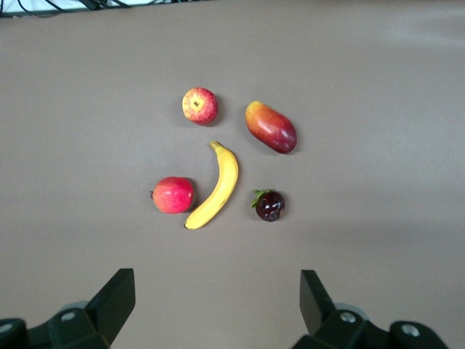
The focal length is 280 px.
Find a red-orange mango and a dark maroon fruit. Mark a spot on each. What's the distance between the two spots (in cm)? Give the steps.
Red-orange mango: at (270, 126), depth ≈ 52.7 cm
Dark maroon fruit: at (269, 206), depth ≈ 53.7 cm
Gap across the image ≈ 15.0 cm
Depth gap = 53.7 - 52.7 = 1.0 cm
Distance = √(gap across the image² + depth gap²) = √(15.0² + 1.0²) = 15.0 cm
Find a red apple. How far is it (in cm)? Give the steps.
Pixel: (200, 105)
Edge pixels: (199, 87), (199, 123)
Span in pixels = 123 - 87 = 36 px
True span ≈ 6.9 cm
Distance = focal length · true span / span in pixels = 280 · 6.9 / 36 = 53.7 cm
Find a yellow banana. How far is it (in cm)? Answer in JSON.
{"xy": [218, 188], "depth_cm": 56.6}
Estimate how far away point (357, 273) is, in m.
0.573
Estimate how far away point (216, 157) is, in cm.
60.1
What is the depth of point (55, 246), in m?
0.658
